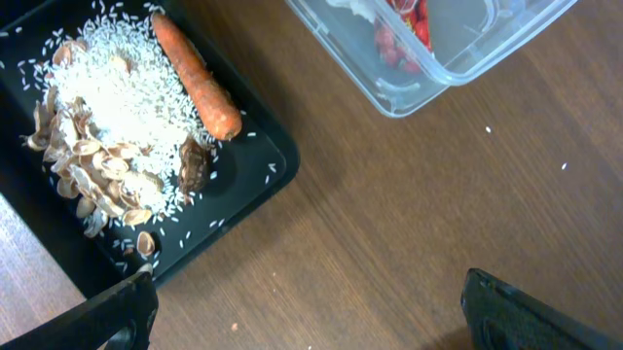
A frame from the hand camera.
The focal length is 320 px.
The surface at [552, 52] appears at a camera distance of 32.8 centimetres.
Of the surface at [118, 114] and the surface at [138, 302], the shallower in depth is the surface at [138, 302].
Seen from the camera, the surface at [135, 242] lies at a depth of 26.2 centimetres.
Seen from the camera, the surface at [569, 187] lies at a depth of 31.4 centimetres.
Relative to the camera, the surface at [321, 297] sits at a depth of 27.8 centimetres.
